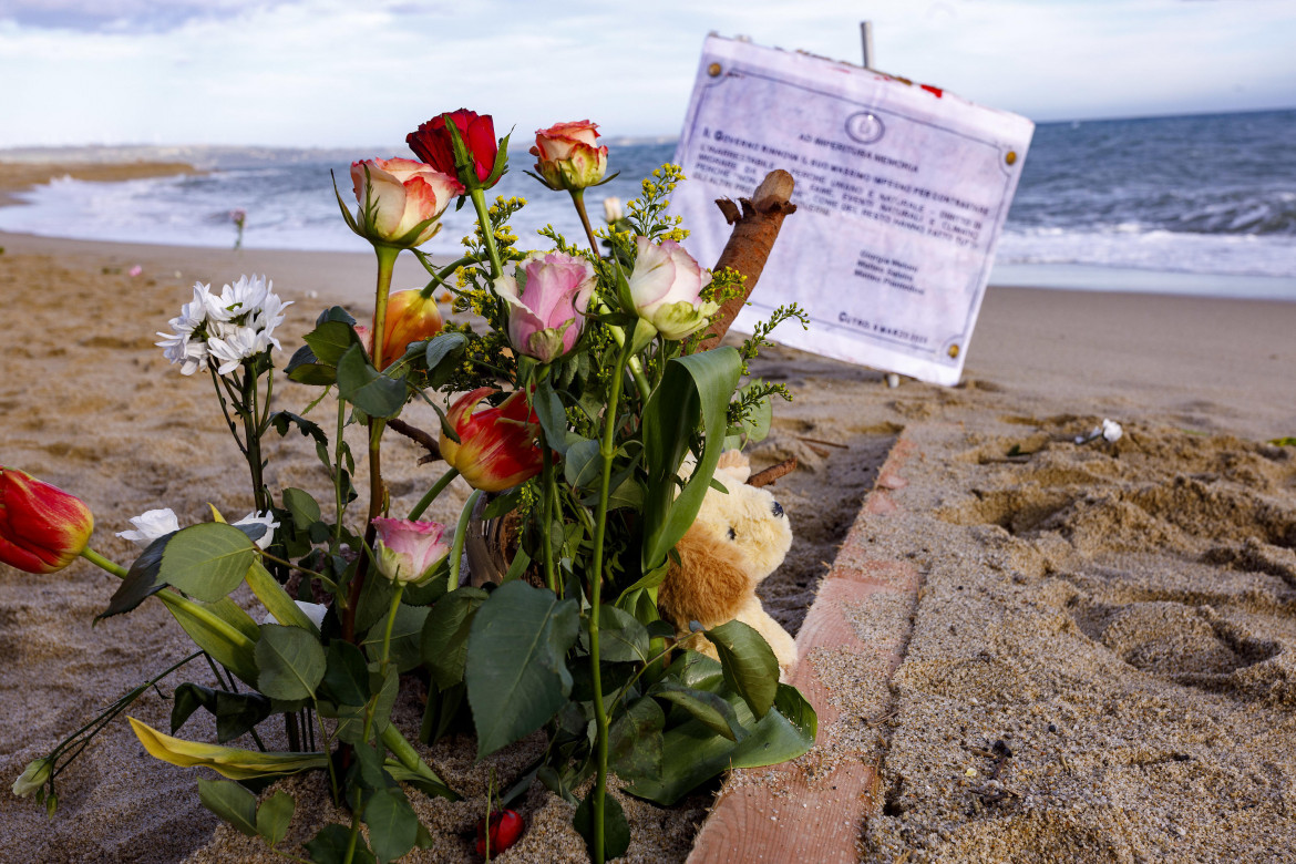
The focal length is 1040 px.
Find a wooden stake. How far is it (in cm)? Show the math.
Pixel: (751, 242)
Edge pixels: (707, 350), (778, 168)
Size in pixels = √((778 - 707)² + (350 - 168)²) = 195 px
Real size ≈ 13.9 cm
Depth = focal length × real size / size in pixels = 1040 × 13.9 / 195 = 74.1 cm
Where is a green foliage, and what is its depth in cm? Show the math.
Pixel: (517, 662)
Edge pixels: (493, 751), (536, 588)
Size in pixels = √((536 - 493)² + (751 - 588)²) = 169 px
Real size ≈ 7.8 cm
Depth = focal length × real size / size in pixels = 1040 × 7.8 / 169 = 48.0 cm
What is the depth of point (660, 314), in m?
0.475
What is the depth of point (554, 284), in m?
0.486
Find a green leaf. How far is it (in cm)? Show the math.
Pixel: (672, 436)
Edge pixels: (647, 572), (707, 351)
Size in pixels = √((707 - 647)² + (572 - 351)²) = 229 px
Real size ≈ 11.9 cm
Depth = focal length × real size / size in pixels = 1040 × 11.9 / 229 = 54.0 cm
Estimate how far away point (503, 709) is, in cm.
46.4
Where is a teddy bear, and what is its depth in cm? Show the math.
Pixel: (730, 563)
Edge pixels: (715, 656), (740, 451)
Size in pixels = √((740 - 715)² + (656 - 451)²) = 207 px
Real size ≈ 14.8 cm
Depth = focal length × real size / size in pixels = 1040 × 14.8 / 207 = 74.4 cm
